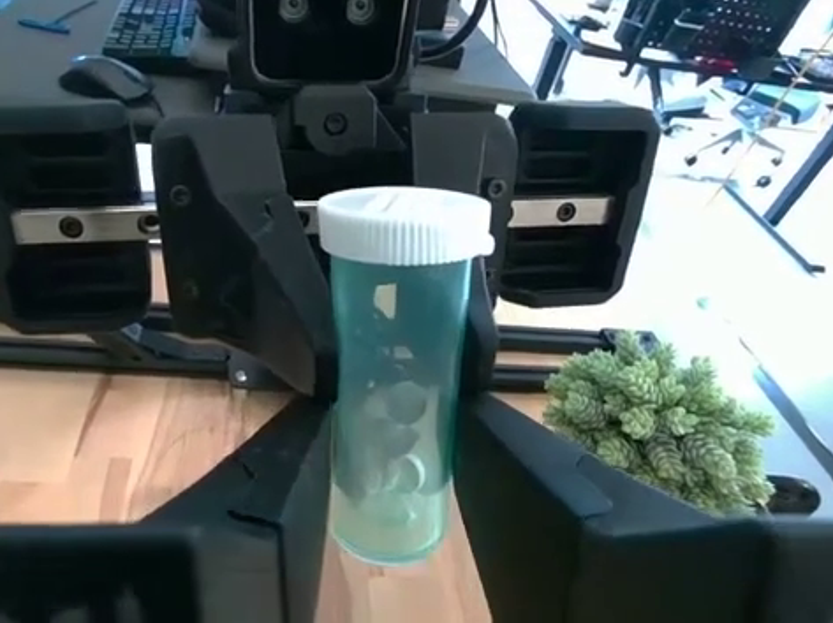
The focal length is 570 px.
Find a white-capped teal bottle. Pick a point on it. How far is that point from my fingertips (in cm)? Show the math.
Where the fingertips would meet: pixel (396, 403), depth ≈ 10.9 cm
White-capped teal bottle: pixel (404, 234), depth ≈ 8.8 cm
Forward = object depth - fingertip depth = 8.8 - 10.9 = -2.1 cm
Right of the fingertips ≈ -0.1 cm
Down from the fingertips ≈ -3.0 cm
Straight-line distance = sqrt(forward^2 + right^2 + down^2) = sqrt((-2.1)^2 + (-0.1)^2 + (-3.0)^2) = 3.7 cm
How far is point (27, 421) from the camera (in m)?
0.441
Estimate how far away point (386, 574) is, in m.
0.399
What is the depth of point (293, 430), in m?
0.083
